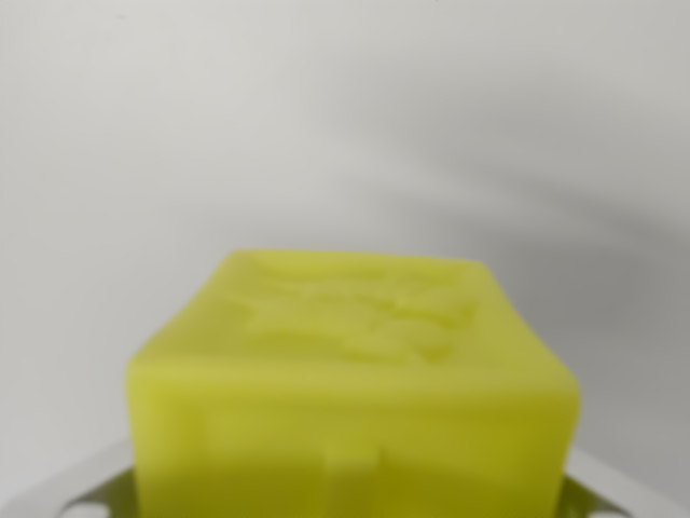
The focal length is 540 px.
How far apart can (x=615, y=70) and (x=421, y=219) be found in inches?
4.21

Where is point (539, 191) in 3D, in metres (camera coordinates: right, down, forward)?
(0.088, -0.033, 0.259)

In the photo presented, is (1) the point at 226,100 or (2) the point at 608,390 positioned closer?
(1) the point at 226,100

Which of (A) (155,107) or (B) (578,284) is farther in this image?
(B) (578,284)

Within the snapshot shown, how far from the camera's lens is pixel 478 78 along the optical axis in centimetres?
24.4

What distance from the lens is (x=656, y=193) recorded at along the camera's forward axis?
0.259 meters

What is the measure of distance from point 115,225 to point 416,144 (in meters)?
0.148

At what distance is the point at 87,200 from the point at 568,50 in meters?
0.229

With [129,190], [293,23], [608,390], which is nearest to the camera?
[293,23]

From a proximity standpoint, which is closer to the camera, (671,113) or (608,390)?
(671,113)

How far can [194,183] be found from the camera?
257 mm

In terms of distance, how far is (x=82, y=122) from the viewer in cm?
24.9

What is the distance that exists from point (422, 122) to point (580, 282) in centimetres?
11.2

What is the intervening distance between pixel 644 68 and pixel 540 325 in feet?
0.418

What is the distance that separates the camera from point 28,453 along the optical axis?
0.298 m

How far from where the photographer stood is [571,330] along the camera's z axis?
0.279 m

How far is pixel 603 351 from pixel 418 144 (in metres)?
0.143

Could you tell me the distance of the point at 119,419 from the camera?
0.293 m

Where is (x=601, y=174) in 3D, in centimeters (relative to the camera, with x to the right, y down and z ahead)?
(11.6, -4.0, 25.7)

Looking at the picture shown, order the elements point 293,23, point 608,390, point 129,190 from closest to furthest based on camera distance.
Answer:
point 293,23, point 129,190, point 608,390

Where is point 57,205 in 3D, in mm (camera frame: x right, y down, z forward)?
(-140, -26, 260)

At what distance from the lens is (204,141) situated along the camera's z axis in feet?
0.827

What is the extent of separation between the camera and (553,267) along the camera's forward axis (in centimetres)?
26.9
